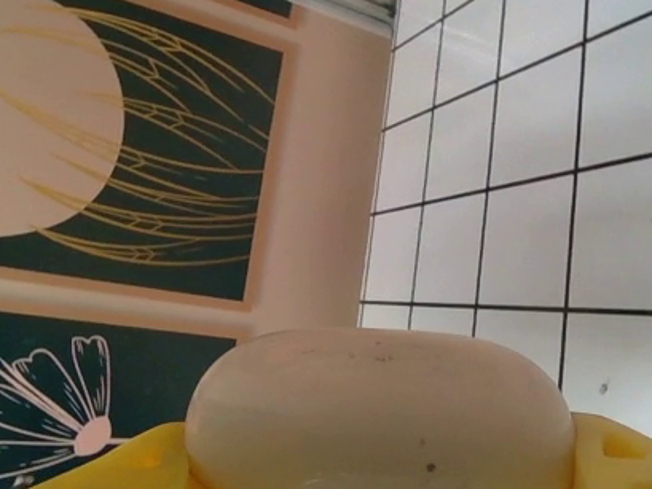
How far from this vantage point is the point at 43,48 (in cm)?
66.7

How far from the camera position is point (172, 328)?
0.701 m

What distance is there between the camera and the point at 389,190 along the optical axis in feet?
2.272

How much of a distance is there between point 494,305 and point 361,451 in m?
0.444

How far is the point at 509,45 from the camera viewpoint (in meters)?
0.540

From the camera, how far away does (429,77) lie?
65.4 centimetres

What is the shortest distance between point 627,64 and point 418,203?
0.845 ft

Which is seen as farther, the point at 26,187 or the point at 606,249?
the point at 26,187

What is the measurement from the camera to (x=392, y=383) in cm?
7.9

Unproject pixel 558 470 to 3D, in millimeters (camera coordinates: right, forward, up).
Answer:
(29, 77, -28)

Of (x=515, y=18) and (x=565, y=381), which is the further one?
(x=515, y=18)

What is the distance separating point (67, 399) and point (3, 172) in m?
0.237

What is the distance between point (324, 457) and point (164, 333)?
0.649 metres

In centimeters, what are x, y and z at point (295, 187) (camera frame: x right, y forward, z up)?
(-3.6, 76.7, 7.0)

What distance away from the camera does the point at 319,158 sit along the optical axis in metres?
0.782

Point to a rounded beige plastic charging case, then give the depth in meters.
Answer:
(381, 440), 0.076 meters

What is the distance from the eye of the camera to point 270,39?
2.524 ft

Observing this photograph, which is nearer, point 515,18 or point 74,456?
point 515,18
